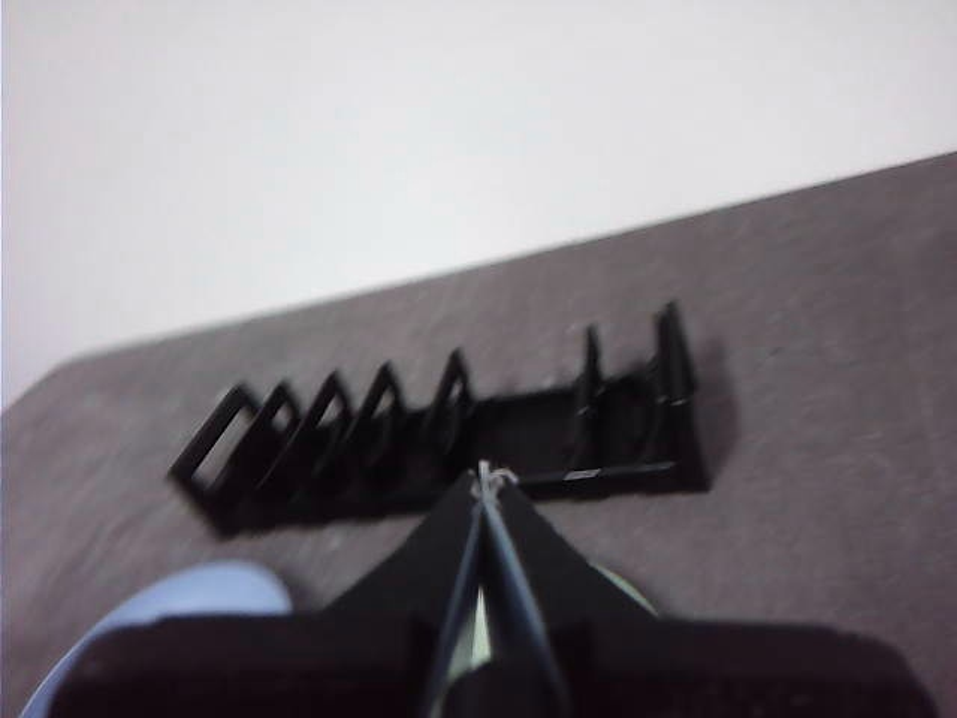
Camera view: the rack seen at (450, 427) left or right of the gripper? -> left
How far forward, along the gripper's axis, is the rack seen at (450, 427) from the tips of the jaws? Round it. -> ~37 cm
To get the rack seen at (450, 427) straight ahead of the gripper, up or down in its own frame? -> down
